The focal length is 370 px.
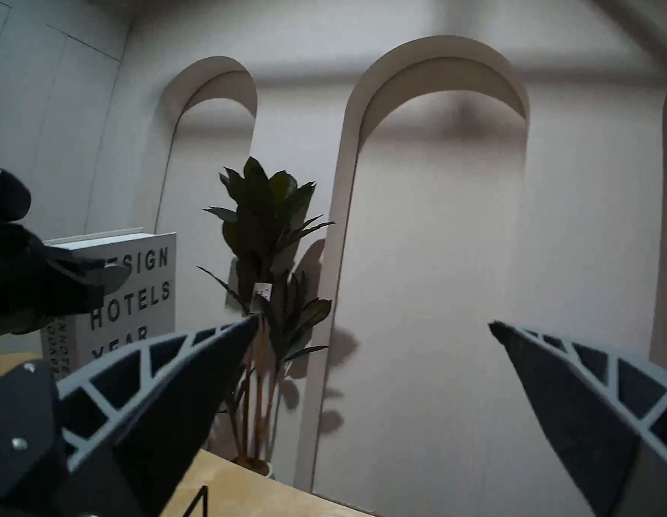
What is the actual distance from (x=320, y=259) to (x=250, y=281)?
30.9 centimetres

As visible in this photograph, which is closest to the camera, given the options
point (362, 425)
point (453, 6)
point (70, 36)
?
point (453, 6)

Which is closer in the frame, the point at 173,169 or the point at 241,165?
the point at 241,165

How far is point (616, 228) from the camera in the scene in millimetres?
1138

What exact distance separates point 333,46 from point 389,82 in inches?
12.70

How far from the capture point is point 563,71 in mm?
1220

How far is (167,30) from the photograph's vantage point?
215.9cm

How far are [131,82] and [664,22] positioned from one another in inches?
114.14

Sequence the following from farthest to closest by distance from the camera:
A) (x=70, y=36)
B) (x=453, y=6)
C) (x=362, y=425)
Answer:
1. (x=70, y=36)
2. (x=362, y=425)
3. (x=453, y=6)

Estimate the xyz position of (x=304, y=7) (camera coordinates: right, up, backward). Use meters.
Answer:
(-0.176, 1.288, -1.738)

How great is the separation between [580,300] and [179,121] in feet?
7.923

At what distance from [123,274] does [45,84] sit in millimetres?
2345

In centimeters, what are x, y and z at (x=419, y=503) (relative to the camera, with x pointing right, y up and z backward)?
(36.8, -110.8, -158.8)

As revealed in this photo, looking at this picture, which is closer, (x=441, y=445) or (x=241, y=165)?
(x=441, y=445)

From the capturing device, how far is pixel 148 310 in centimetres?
40.6

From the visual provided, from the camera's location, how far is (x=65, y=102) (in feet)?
6.629

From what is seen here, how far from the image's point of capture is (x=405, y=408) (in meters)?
1.636

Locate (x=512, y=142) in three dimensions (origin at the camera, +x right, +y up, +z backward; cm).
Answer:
(77.2, 49.7, -146.4)

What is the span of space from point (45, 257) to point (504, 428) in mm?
1464

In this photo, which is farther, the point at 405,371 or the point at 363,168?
the point at 363,168

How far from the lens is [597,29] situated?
3.799ft

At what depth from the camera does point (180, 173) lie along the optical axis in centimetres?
227.2

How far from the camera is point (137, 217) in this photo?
2.206 meters
